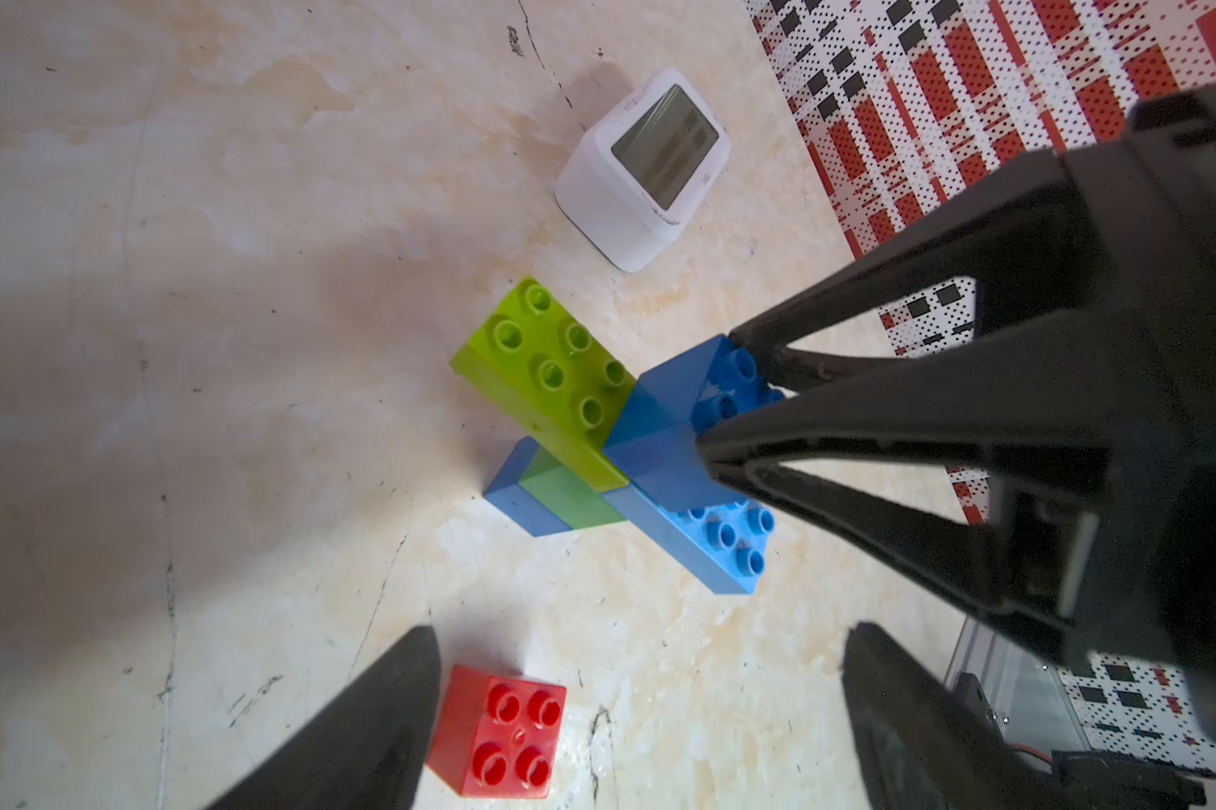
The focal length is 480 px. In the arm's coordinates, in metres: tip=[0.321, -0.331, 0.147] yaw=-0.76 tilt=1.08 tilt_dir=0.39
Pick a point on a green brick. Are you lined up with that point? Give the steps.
Green brick: pixel (565, 496)
Going straight down, the gripper lands at: (439, 646)
Error right in the picture ≈ 0.022 m
Error up in the picture ≈ 0.048 m
Picture right, in the arm's axes = (cos(yaw), sin(yaw)) = (cos(-0.76), sin(-0.76)) = (0.725, -0.689)
Picture up, in the arm's axes = (-sin(yaw), cos(yaw)) = (0.689, 0.725)
Move = error right × picture right + error up × picture up = 0.022 × (0.725, -0.689) + 0.048 × (0.689, 0.725) = (0.049, 0.020) m
New position = tip + move = (0.321, -0.331) + (0.049, 0.020) = (0.370, -0.311) m
Length of the move = √(0.049² + 0.020²) = 0.053 m
Lined up (within 0.02 m)? 0.053 ≥ 0.02, so no
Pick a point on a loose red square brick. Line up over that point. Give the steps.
Loose red square brick: pixel (498, 730)
Going straight down, the gripper lands at: (439, 646)
Error right in the picture ≈ 0.014 m
Error up in the picture ≈ -0.023 m
Picture right, in the arm's axes = (cos(yaw), sin(yaw)) = (cos(-0.76), sin(-0.76)) = (0.725, -0.689)
Picture up, in the arm's axes = (-sin(yaw), cos(yaw)) = (0.689, 0.725)
Move = error right × picture right + error up × picture up = 0.014 × (0.725, -0.689) + (-0.023) × (0.689, 0.725) = (-0.006, -0.026) m
New position = tip + move = (0.321, -0.331) + (-0.006, -0.026) = (0.315, -0.357) m
Length of the move = √((-0.006)² + (-0.026)²) = 0.027 m
Lined up to begin with (within 0.02 m)? 0.027 ≥ 0.02, so no
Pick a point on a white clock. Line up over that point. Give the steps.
White clock: pixel (643, 170)
Going straight down, the gripper lands at: (439, 646)
Error right in the picture ≈ 0.058 m
Error up in the picture ≈ 0.234 m
Picture right, in the arm's axes = (cos(yaw), sin(yaw)) = (cos(-0.76), sin(-0.76)) = (0.725, -0.689)
Picture up, in the arm's axes = (-sin(yaw), cos(yaw)) = (0.689, 0.725)
Move = error right × picture right + error up × picture up = 0.058 × (0.725, -0.689) + 0.234 × (0.689, 0.725) = (0.203, 0.130) m
New position = tip + move = (0.321, -0.331) + (0.203, 0.130) = (0.524, -0.201) m
Length of the move = √(0.203² + 0.130²) = 0.241 m
Lined up to begin with (within 0.02 m)? 0.241 ≥ 0.02, so no
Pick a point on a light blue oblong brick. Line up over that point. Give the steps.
Light blue oblong brick: pixel (720, 542)
Going straight down, the gripper lands at: (439, 646)
Error right in the picture ≈ 0.057 m
Error up in the picture ≈ 0.030 m
Picture right, in the arm's axes = (cos(yaw), sin(yaw)) = (cos(-0.76), sin(-0.76)) = (0.725, -0.689)
Picture up, in the arm's axes = (-sin(yaw), cos(yaw)) = (0.689, 0.725)
Move = error right × picture right + error up × picture up = 0.057 × (0.725, -0.689) + 0.030 × (0.689, 0.725) = (0.062, -0.018) m
New position = tip + move = (0.321, -0.331) + (0.062, -0.018) = (0.383, -0.349) m
Length of the move = √(0.062² + (-0.018)²) = 0.065 m
Lined up to begin with (within 0.02 m)? 0.065 ≥ 0.02, so no
